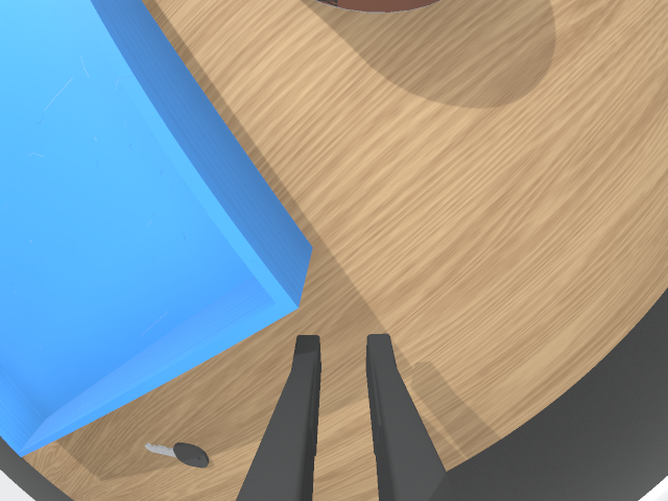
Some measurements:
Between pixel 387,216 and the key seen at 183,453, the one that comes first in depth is pixel 387,216.
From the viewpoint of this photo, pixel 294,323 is 13.4 cm away.
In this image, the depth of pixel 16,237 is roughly 12.0 cm.
